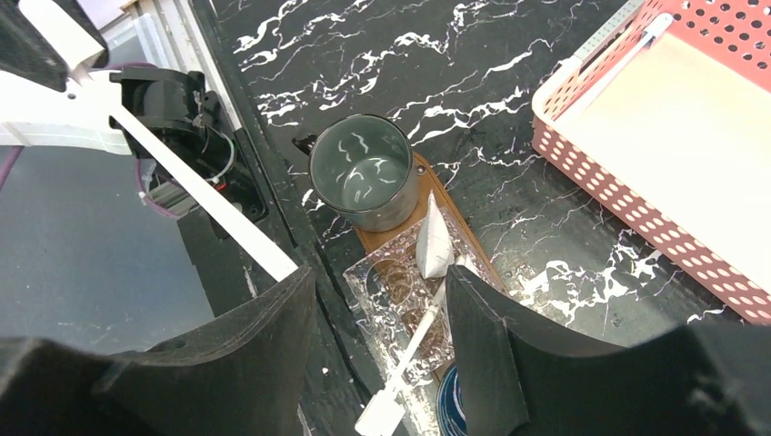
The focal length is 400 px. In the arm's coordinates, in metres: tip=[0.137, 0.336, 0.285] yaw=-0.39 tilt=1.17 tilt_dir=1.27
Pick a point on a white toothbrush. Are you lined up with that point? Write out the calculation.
White toothbrush: at (658, 24)
Spot straight below the gripper: (418, 302)
Gap right in the image ≈ 0.248 m
Gap up in the image ≈ 0.275 m
Image right, in the arm's axes = (cos(yaw), sin(yaw)) = (cos(-0.39), sin(-0.39)) = (0.925, -0.380)
Image up, in the arm's axes = (-sin(yaw), cos(yaw)) = (0.380, 0.925)
Move = gap right × image right + gap up × image up = 0.248 × (0.925, -0.380) + 0.275 × (0.380, 0.925) = (0.334, 0.160) m
Target = tip + move = (0.137, 0.336) + (0.334, 0.160) = (0.471, 0.496) m
Distance to move = √(0.334² + 0.160²) = 0.370 m
Lined up (within 0.02 m)? 0.370 ≥ 0.02, so no
